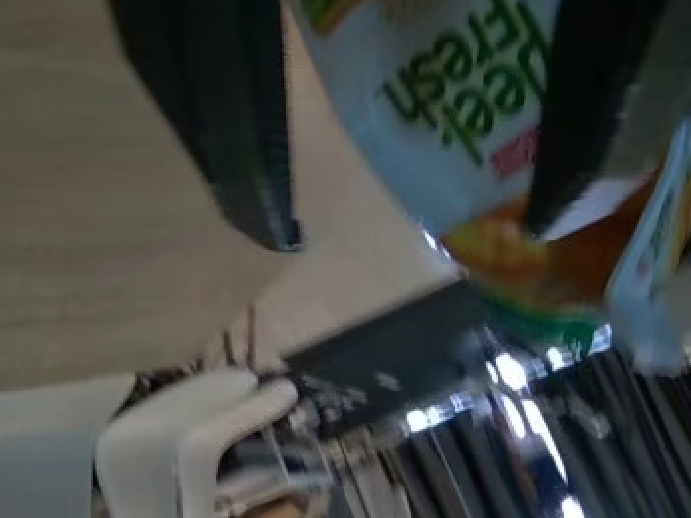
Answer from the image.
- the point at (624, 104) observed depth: 8.0 centimeters
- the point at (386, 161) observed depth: 15.5 centimeters
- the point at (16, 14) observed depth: 34.0 centimeters
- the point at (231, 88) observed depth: 7.8 centimeters
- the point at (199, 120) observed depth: 8.1 centimeters
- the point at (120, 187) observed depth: 48.1 centimeters
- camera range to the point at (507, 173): 14.1 centimeters
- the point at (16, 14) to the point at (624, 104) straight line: 32.0 centimeters
